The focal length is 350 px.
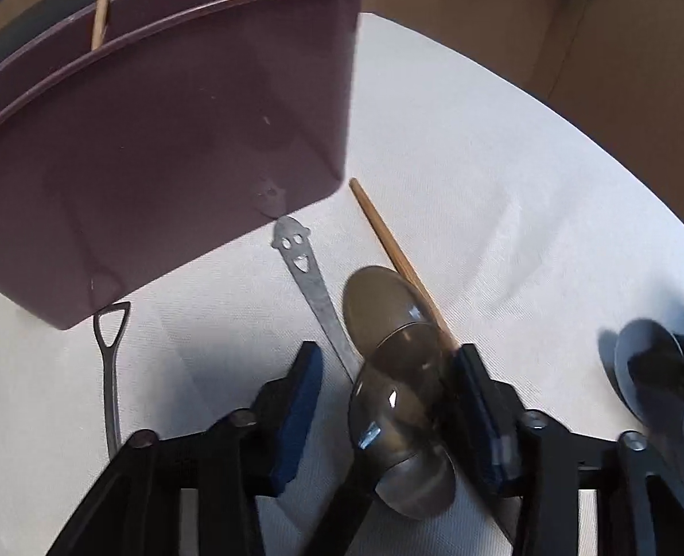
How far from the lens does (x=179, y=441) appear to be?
7.9cm

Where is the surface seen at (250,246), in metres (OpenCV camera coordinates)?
(-0.042, -0.014, 0.156)

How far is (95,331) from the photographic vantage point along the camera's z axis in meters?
0.136

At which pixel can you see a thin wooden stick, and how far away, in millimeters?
[397,261], 150 millimeters

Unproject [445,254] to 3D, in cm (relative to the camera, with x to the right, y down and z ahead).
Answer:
(4.6, -1.0, 15.3)

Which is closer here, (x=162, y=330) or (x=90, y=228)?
(x=90, y=228)

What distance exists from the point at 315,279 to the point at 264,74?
8.4cm

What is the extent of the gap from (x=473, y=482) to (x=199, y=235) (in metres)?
0.144

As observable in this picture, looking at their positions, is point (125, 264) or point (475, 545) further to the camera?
point (125, 264)

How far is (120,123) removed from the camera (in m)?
0.080

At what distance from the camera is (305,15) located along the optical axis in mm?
82

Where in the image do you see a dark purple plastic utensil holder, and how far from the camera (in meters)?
(167, 146), 0.096 meters

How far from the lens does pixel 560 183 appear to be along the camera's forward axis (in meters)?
0.176

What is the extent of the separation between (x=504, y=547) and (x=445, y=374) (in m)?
0.076

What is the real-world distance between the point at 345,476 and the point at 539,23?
0.777 m

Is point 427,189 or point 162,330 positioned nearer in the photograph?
point 162,330

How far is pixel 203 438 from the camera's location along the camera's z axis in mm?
78

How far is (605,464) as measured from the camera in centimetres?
5.8

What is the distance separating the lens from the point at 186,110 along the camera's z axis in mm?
90
